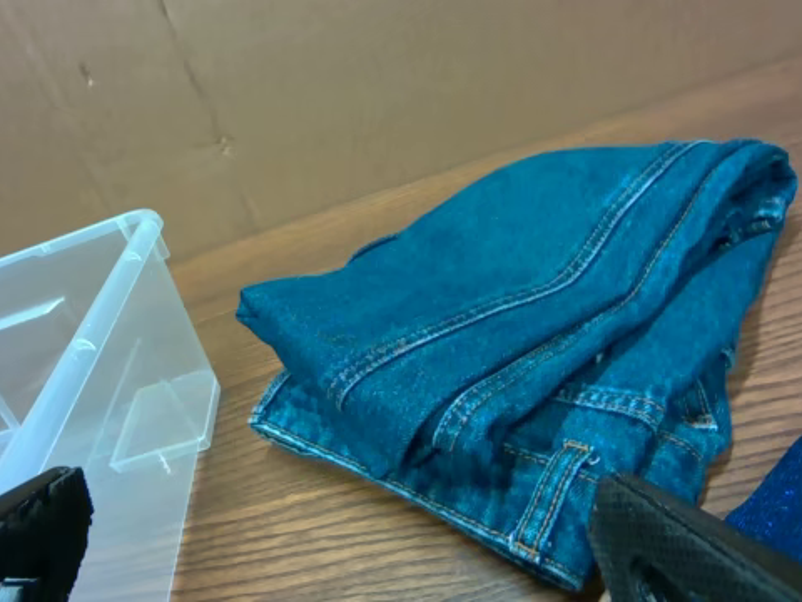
**Question:** If the left and right halves of the photo were swapped, would the part of the container @ column 27, row 368 end up in the right half?
**Answer:** yes

**Question:** If one sentence says the container @ column 27, row 368 is not left of centre and another says the container @ column 27, row 368 is not right of centre, which sentence is correct, the first or the second?
**Answer:** the second

